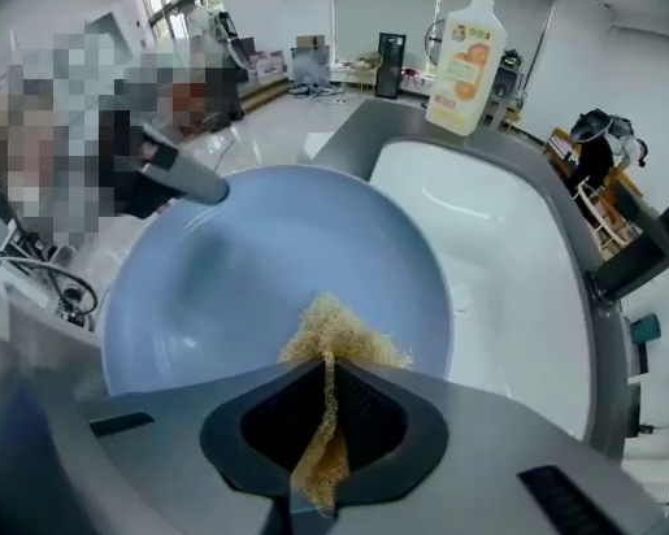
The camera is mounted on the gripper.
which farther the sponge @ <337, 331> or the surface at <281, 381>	the sponge @ <337, 331>
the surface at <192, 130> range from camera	1.983 m
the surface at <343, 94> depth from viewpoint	2.477 m
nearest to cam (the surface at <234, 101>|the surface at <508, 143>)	the surface at <508, 143>
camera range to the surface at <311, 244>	0.170 m
